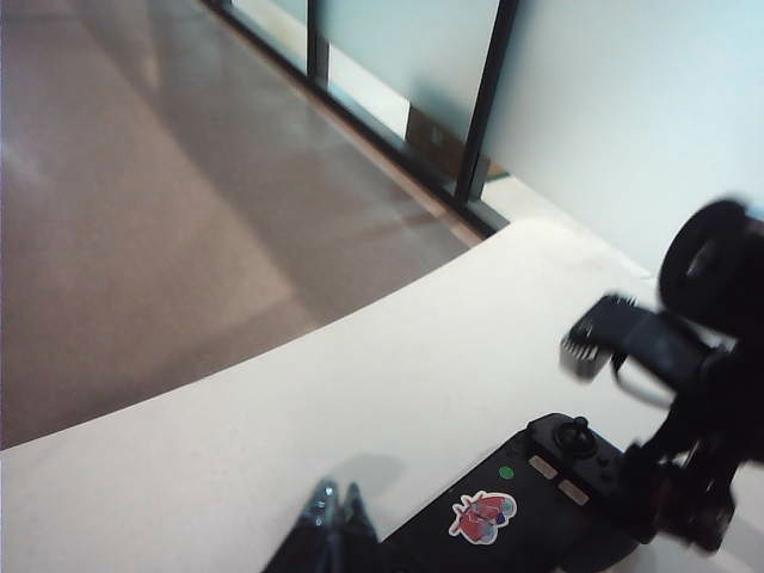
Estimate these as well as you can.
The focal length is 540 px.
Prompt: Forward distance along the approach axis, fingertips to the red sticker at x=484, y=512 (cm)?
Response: 17.9 cm in the pointing direction.

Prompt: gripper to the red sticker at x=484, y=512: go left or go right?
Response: Right, I think.

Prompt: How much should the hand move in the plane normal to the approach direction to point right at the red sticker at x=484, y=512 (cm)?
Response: You'd move 6.8 cm to the right and 22.6 cm down.

